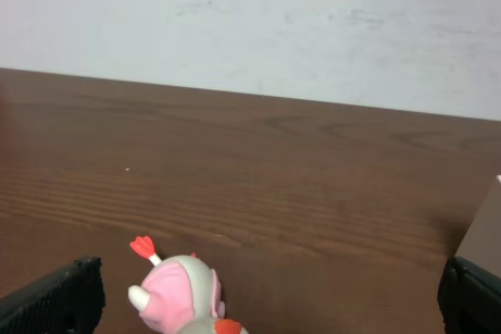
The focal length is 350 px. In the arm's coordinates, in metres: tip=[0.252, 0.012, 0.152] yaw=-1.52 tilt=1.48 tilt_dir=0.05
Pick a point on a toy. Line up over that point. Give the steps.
Toy: at (183, 301)
Spot straight below the gripper: below the image
Error right in the image ~ -0.041 m
Error up in the image ~ 0.074 m
Image right, in the arm's axes = (cos(yaw), sin(yaw)) = (cos(-1.52), sin(-1.52)) = (0.051, -0.999)
Image up, in the arm's axes = (-sin(yaw), cos(yaw)) = (0.999, 0.051)
Move = error right * image right + error up * image up = -0.041 * (0.051, -0.999) + 0.074 * (0.999, 0.051) = (0.072, 0.045) m
Target = tip + move = (0.252, 0.012) + (0.072, 0.045) = (0.324, 0.057) m
Length of the move = sqrt(0.072**2 + 0.045**2) = 0.085 m
Lined up before the move (within 0.02 m)? 0.085 >= 0.02, so no
